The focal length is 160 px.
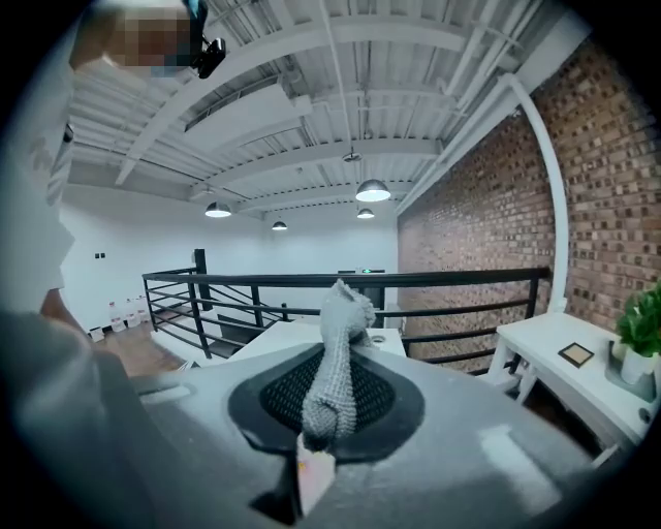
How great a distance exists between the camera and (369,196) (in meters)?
2.225

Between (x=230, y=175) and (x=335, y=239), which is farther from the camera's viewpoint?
(x=335, y=239)

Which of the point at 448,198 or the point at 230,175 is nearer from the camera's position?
the point at 448,198

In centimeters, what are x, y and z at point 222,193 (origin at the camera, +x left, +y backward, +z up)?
(330.0, -388.0, 222.4)

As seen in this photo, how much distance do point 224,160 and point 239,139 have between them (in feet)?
4.237

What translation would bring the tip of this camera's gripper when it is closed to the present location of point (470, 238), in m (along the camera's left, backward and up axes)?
(-1.886, -1.598, 0.455)

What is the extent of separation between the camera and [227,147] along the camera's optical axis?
1.651 m

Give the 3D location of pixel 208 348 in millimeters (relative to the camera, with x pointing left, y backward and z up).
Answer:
(1284, -1256, -838)

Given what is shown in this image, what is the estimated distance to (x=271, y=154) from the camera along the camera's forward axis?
2522 millimetres

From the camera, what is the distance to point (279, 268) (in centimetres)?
662.4

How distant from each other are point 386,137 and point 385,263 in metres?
4.447

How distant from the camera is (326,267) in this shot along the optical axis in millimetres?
6335

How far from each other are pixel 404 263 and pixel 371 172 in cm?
312.3

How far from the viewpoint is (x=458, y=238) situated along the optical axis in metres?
1.997

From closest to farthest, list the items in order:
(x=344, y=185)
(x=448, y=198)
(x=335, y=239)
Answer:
(x=448, y=198) → (x=344, y=185) → (x=335, y=239)

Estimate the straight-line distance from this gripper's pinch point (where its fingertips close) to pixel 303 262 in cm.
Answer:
646.3

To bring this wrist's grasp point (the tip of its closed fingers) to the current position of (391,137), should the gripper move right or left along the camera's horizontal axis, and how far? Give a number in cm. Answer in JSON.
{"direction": "right", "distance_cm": 102.6}

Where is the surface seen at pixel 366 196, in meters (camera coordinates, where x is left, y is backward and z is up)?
(-0.510, -2.221, 1.073)

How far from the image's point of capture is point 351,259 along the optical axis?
6.147 m

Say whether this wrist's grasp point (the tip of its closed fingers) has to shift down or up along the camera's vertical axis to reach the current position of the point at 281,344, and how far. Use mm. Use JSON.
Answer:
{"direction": "down", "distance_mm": 269}

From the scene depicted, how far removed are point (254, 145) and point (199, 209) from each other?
2.725 metres

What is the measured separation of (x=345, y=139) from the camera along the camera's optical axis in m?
2.261

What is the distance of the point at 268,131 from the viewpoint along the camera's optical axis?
5.061ft

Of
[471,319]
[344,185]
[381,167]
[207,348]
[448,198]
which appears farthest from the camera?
[344,185]

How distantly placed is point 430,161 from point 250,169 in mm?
3732

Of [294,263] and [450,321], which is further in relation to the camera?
[294,263]

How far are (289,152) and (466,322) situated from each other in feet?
13.265
